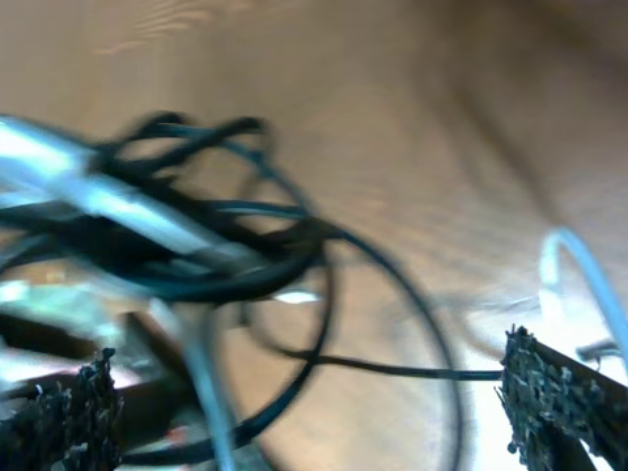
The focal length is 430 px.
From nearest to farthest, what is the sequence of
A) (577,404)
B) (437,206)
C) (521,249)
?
(577,404), (521,249), (437,206)

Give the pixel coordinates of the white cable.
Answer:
(601,291)

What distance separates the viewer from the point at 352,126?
287mm

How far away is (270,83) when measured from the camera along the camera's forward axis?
35.8 centimetres

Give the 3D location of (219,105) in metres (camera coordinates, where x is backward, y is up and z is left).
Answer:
(-0.425, 0.132, 0.096)

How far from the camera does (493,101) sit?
0.705 feet

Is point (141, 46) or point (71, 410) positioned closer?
point (71, 410)

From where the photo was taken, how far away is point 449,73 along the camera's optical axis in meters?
0.233

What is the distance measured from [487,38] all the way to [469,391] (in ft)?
0.597

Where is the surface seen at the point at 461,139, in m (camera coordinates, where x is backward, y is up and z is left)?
(-0.228, 0.051, -0.078)

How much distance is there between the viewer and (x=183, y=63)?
19.29 inches

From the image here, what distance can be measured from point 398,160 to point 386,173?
0.011m

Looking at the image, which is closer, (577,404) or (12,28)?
(577,404)

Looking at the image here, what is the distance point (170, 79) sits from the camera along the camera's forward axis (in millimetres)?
516

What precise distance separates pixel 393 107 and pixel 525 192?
9.6 centimetres

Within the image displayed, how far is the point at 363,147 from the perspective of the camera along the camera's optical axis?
280 millimetres

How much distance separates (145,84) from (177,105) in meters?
0.121

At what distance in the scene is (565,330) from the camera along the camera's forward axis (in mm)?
191
